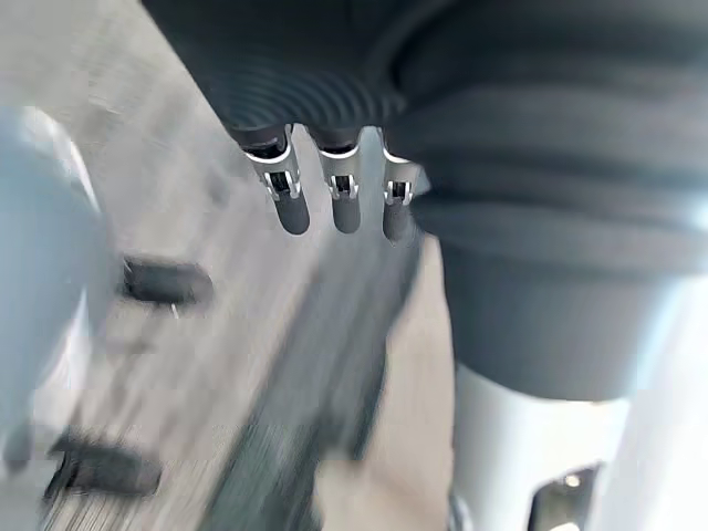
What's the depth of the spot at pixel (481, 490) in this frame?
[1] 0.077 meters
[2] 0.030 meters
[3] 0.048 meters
1
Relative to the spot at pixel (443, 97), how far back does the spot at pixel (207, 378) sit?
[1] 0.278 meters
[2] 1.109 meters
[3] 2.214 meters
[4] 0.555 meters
4
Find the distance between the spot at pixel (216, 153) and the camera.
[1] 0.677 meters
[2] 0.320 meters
1
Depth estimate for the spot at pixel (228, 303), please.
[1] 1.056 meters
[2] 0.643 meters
2
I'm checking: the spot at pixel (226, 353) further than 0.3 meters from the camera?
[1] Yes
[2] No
1
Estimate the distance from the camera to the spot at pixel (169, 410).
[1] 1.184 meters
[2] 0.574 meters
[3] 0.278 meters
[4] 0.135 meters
2
